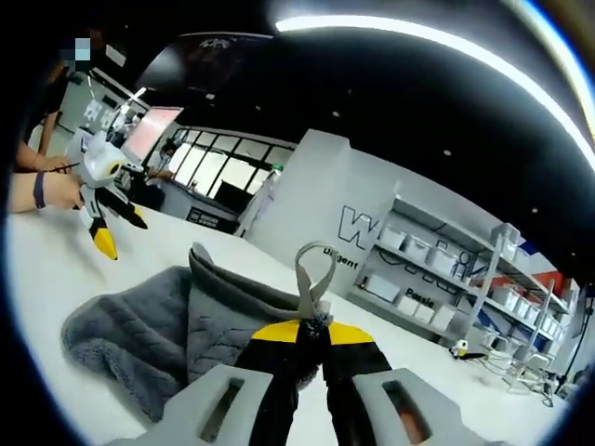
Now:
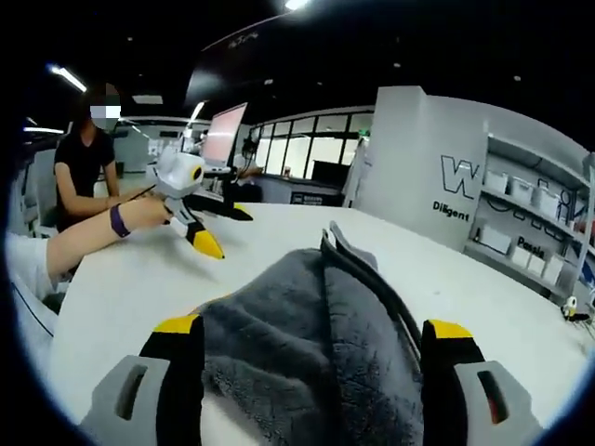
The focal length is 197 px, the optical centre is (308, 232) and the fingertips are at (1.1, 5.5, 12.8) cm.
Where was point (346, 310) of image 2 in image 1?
[207, 326]
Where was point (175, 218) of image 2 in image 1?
[84, 208]
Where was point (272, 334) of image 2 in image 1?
[148, 334]
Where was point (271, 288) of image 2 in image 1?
[151, 296]
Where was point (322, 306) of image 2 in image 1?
[186, 319]
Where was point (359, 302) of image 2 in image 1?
[219, 321]
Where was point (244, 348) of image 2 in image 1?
[127, 340]
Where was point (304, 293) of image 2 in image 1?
[178, 306]
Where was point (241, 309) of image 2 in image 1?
[127, 308]
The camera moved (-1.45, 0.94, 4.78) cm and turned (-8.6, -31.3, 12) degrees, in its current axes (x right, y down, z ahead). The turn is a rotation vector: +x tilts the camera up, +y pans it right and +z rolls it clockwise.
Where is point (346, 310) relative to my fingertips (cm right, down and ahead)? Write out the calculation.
Same point in image 1: (207, 326)
Lens distortion: too large to triangulate
Depth ~ 17.7 cm
Right of the camera ~ 3.6 cm
Down from the camera ~ 7.6 cm
Offset = (right, down, depth) - fingertips = (3.6, 7.6, 17.7) - (1.1, 5.5, 12.8) = (2.5, 2.1, 4.9) cm
Would the fingertips close on that exact spot? no
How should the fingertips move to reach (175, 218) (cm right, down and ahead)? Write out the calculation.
Same point in image 1: (84, 208)
Lens distortion: too large to triangulate
Depth ~ 23.5 cm
Right of the camera ~ -19.1 cm
Down from the camera ~ -1.9 cm
Offset = (right, down, depth) - fingertips = (-19.1, -1.9, 23.5) - (1.1, 5.5, 12.8) = (-20.2, -7.4, 10.7) cm
Would the fingertips close on that exact spot? no
